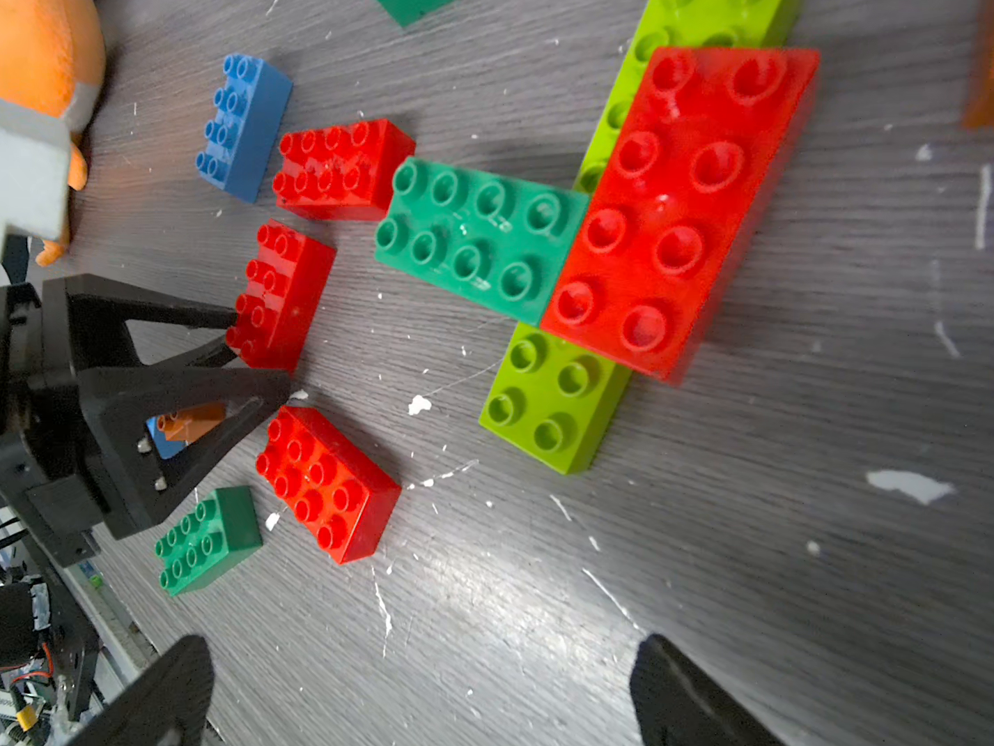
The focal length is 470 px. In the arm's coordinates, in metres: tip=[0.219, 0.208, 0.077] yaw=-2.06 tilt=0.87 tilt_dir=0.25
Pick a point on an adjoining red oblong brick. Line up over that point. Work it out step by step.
Adjoining red oblong brick: at (721, 108)
Spot straight below the gripper: (566, 586)
Offset right in the image ≈ 0.054 m
Offset up in the image ≈ 0.105 m
Image right, in the arm's axes = (cos(yaw), sin(yaw)) = (cos(-2.06), sin(-2.06)) = (-0.470, -0.883)
Image up, in the arm's axes = (-sin(yaw), cos(yaw)) = (0.883, -0.470)
Move = offset right · image right + offset up · image up = 0.054 · (-0.470, -0.883) + 0.105 · (0.883, -0.470) = (0.067, -0.097) m
New position = tip + move = (0.219, 0.208) + (0.067, -0.097) = (0.286, 0.111) m
Length of the move = √(0.067² + (-0.097)²) = 0.118 m
Lined up before the move (within 0.02 m)? 0.118 ≥ 0.02, so no
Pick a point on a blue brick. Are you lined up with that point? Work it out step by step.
Blue brick: at (252, 96)
Spot straight below the gripper: (566, 586)
Offset right in the image ≈ -0.148 m
Offset up in the image ≈ 0.210 m
Image right, in the arm's axes = (cos(yaw), sin(yaw)) = (cos(-2.06), sin(-2.06)) = (-0.470, -0.883)
Image up, in the arm's axes = (-sin(yaw), cos(yaw)) = (0.883, -0.470)
Move = offset right · image right + offset up · image up = -0.148 · (-0.470, -0.883) + 0.210 · (0.883, -0.470) = (0.255, 0.032) m
New position = tip + move = (0.219, 0.208) + (0.255, 0.032) = (0.474, 0.240) m
Length of the move = √(0.255² + 0.032²) = 0.257 m
Lined up (within 0.02 m)? 0.257 ≥ 0.02, so no
